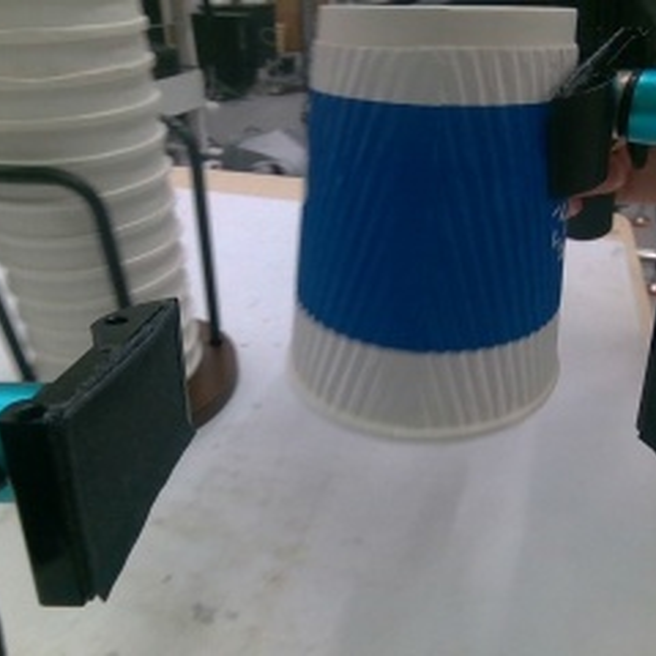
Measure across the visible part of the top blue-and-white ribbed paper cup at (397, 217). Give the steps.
True span ≈ 5.8 cm
Opposite edges: (304, 212), (560, 227)
Span in pixels = √((560 - 304)² + (227 - 212)²) = 256 px
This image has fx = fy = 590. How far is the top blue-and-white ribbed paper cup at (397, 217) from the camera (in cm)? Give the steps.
Distance = focal length × true span / span in pixels = 590 × 5.8 / 256 = 13.4 cm
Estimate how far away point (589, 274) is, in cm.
43.0
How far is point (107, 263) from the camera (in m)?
0.226
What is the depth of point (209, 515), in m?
0.239
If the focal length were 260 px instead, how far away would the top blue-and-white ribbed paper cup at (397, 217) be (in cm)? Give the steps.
Distance = focal length × true span / span in pixels = 260 × 5.8 / 256 = 5.9 cm
